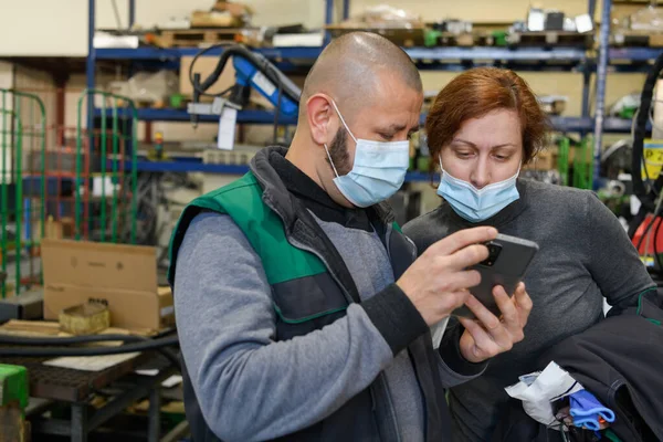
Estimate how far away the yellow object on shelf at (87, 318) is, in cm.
228.7
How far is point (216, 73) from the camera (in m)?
2.602
